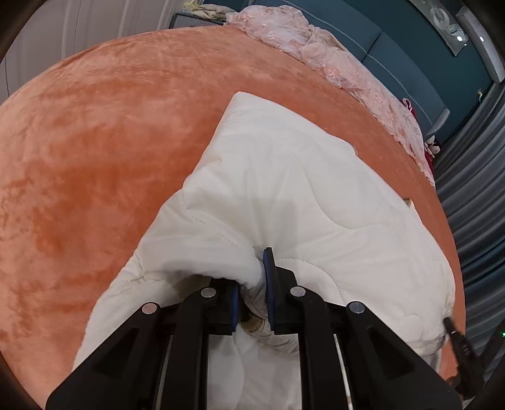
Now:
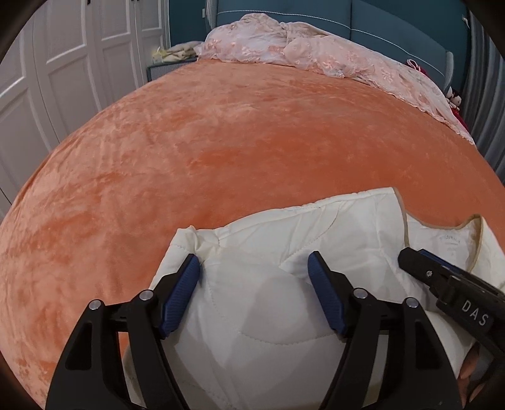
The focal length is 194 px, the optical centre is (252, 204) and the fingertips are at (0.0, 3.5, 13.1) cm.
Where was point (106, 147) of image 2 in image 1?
[164, 57]
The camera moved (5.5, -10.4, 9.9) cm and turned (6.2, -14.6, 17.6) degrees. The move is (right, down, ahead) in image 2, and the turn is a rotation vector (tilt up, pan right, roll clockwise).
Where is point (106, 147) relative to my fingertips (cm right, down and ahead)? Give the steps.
Same point in image 1: (164, 57)
Lens distortion: too large to triangulate
Depth by eye ≈ 21.3 cm
Right of the camera ≈ -21.0 cm
Down from the camera ≈ -8.2 cm
Offset = (right, down, depth) − fingertips = (-21.0, -8.2, 21.3) − (0.0, 3.5, 13.1) = (-21.0, -11.7, 8.2) cm
Is that point where the fingertips would close? no
